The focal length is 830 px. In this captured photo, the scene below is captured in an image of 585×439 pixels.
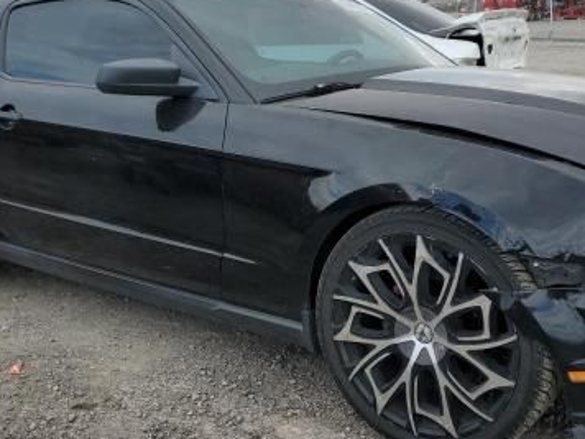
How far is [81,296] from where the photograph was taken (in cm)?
420

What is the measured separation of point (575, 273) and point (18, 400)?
2101 mm

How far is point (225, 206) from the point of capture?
293cm

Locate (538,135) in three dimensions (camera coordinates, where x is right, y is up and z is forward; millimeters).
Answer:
(738, 252, 2478)

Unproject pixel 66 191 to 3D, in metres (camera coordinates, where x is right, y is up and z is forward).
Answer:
(-0.93, 0.11, 3.47)

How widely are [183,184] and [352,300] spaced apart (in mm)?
788

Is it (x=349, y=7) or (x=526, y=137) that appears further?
(x=349, y=7)

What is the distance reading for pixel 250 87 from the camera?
2.99 m

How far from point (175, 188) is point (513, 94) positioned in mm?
1249

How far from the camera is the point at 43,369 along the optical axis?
11.3 feet

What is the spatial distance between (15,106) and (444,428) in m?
2.28

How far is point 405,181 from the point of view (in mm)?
2513

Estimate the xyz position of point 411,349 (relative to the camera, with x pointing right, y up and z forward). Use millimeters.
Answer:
(372, -405, 2587)

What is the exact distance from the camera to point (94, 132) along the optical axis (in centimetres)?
329

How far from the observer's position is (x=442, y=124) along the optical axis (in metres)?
2.58

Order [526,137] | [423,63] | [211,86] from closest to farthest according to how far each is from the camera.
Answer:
[526,137], [211,86], [423,63]

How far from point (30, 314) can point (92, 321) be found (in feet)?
1.09

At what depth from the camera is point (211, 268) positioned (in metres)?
3.05

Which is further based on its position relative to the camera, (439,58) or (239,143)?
(439,58)

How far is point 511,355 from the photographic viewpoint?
240 cm

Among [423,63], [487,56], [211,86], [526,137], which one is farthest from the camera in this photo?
[487,56]

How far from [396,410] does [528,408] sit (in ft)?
1.54
